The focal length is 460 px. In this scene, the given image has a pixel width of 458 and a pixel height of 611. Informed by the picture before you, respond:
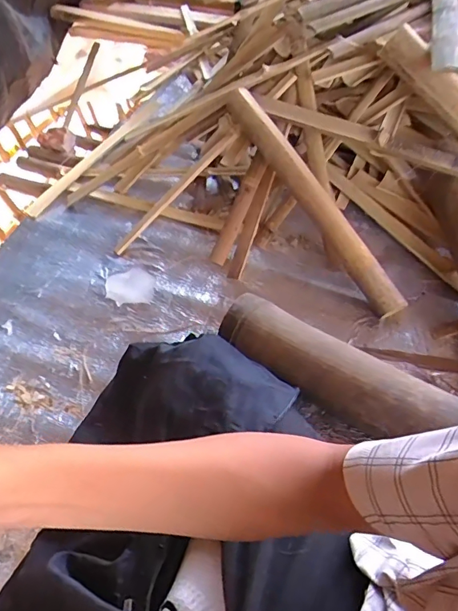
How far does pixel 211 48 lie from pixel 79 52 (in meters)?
0.705

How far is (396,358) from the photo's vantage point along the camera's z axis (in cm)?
75.8

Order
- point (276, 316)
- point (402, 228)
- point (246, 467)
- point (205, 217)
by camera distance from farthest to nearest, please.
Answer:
1. point (205, 217)
2. point (402, 228)
3. point (276, 316)
4. point (246, 467)

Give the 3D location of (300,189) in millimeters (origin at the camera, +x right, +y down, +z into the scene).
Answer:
(130, -210, 837)

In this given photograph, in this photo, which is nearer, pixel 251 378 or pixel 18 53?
pixel 251 378

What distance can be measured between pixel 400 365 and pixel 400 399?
0.152 metres

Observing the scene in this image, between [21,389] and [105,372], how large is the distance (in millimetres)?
146

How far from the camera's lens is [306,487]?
35.4 centimetres

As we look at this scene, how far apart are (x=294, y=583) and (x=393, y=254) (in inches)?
24.72

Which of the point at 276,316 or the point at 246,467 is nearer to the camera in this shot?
the point at 246,467

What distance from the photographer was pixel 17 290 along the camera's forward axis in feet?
3.006

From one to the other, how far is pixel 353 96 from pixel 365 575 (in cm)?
90.4

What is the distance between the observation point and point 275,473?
0.348 m

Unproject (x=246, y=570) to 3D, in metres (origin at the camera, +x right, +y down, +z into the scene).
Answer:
(0.017, 0.266, 0.457)

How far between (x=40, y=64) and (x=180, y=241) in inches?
36.28

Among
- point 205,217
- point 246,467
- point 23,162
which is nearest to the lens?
point 246,467

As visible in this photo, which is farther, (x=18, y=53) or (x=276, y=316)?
(x=18, y=53)

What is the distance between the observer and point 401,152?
0.843 metres

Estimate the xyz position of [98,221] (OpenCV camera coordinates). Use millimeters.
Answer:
(-297, -191, 1045)

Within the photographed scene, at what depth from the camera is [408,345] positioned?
2.498 feet

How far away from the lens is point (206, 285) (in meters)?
0.896

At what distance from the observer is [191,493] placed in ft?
1.082

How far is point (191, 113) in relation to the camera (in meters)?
1.011
